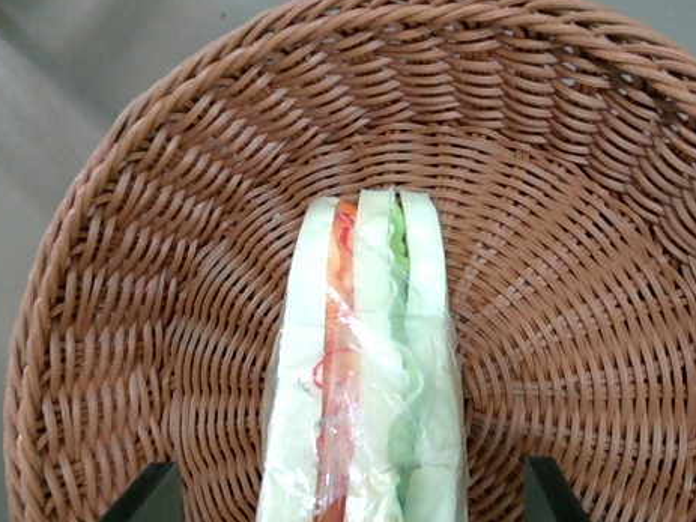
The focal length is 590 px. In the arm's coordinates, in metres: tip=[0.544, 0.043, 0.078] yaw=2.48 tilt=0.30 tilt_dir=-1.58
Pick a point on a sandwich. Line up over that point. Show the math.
Sandwich: at (366, 394)
Spot straight below the gripper: (349, 440)
Offset right in the image ≈ 0.008 m
Offset up in the image ≈ 0.015 m
Image right, in the arm's axes = (cos(yaw), sin(yaw)) = (cos(2.48), sin(2.48)) = (-0.789, 0.614)
Image up, in the arm's axes = (-sin(yaw), cos(yaw)) = (-0.614, -0.789)
Move = offset right × image right + offset up × image up = 0.008 × (-0.789, 0.614) + 0.015 × (-0.614, -0.789) = (-0.016, -0.007) m
Goal = tip + move = (0.544, 0.043) + (-0.016, -0.007) = (0.528, 0.036) m
Distance to move = √((-0.016)² + (-0.007)²) = 0.017 m
Lined up to begin with (within 0.02 m)? 0.017 < 0.02, so yes
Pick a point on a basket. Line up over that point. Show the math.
Basket: at (630, 185)
Spot straight below the gripper: (349, 440)
Offset right in the image ≈ 0.091 m
Offset up in the image ≈ 0.080 m
Image right, in the arm's axes = (cos(yaw), sin(yaw)) = (cos(2.48), sin(2.48)) = (-0.789, 0.614)
Image up, in the arm's axes = (-sin(yaw), cos(yaw)) = (-0.614, -0.789)
Move = offset right × image right + offset up × image up = 0.091 × (-0.789, 0.614) + 0.080 × (-0.614, -0.789) = (-0.121, -0.007) m
Goal = tip + move = (0.544, 0.043) + (-0.121, -0.007) = (0.423, 0.036) m
Distance to move = √((-0.121)² + (-0.007)²) = 0.121 m
Lined up to begin with (within 0.02 m)? 0.121 ≥ 0.02, so no
